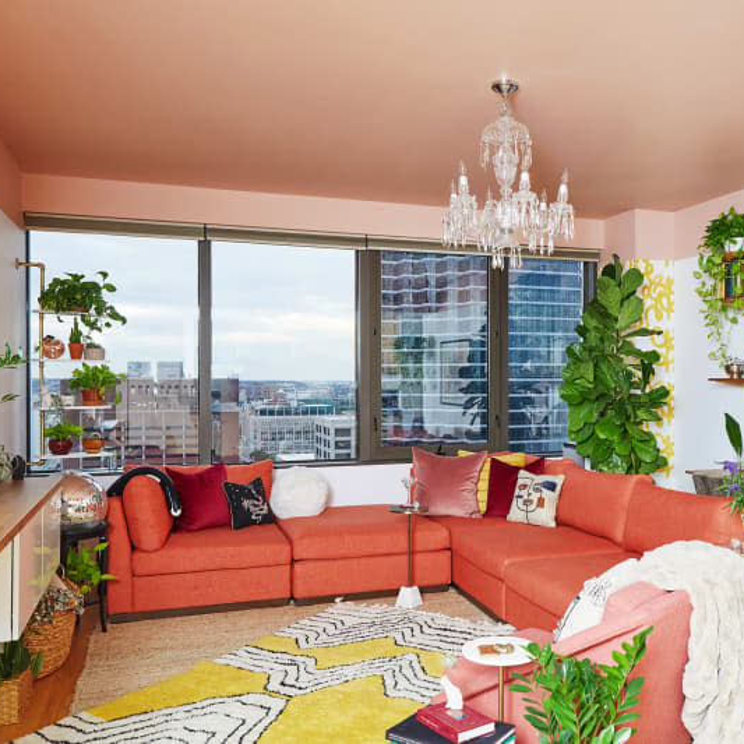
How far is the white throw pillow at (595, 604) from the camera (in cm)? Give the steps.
Endpoints: (555, 639), (638, 560)
Actual size ≈ 36.7 cm
Size in pixels = √((638 - 555)² + (639 - 560)²) = 115 px
Focal length ≈ 760 px
Depth = focal length × actual size / size in pixels = 760 × 36.7 / 115 = 242.5 cm
